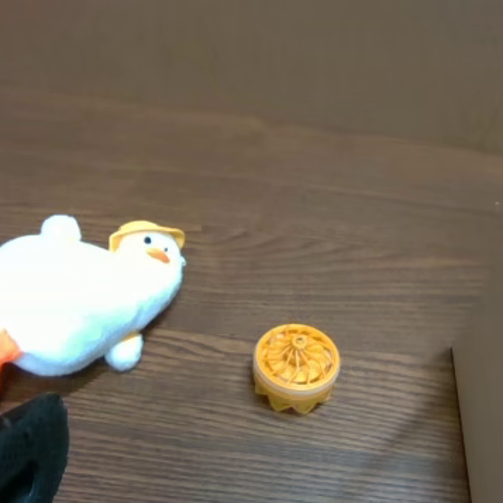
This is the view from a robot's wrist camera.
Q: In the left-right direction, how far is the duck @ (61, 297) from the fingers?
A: Best guess: 12.0 centimeters to the left.
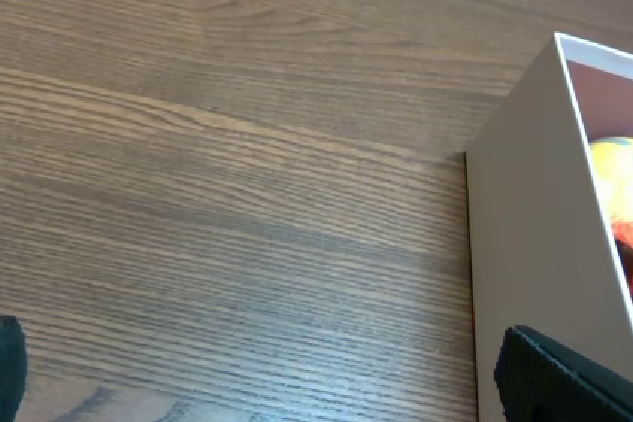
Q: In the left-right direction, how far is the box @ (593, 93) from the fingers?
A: Best guess: 17.5 centimeters to the right.
